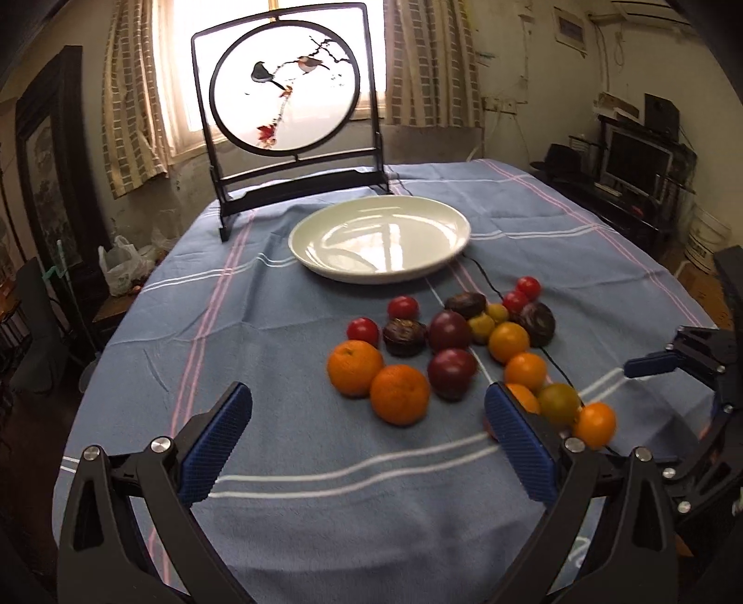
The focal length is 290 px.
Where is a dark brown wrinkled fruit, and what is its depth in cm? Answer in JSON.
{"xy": [403, 336], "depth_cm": 24.3}
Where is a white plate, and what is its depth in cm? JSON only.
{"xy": [375, 239], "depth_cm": 41.3}
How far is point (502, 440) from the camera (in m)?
0.089
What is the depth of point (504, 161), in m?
1.195
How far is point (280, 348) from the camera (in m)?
0.268
